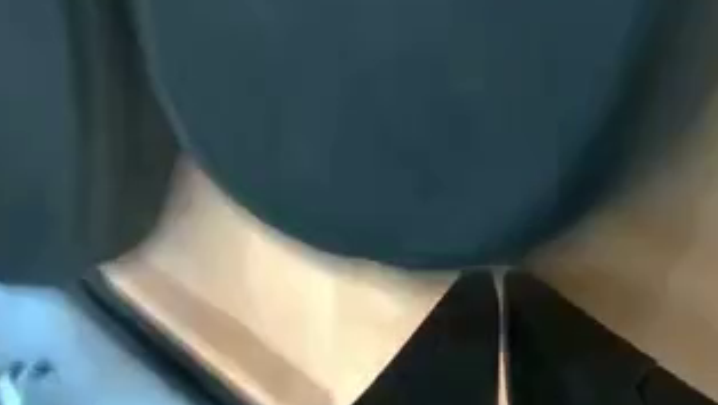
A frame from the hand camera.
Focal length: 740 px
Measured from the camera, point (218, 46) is 0.104 metres away.
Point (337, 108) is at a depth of 0.093 metres.
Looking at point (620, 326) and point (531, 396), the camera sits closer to point (531, 396).
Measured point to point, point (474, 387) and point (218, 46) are 0.060 metres apart.
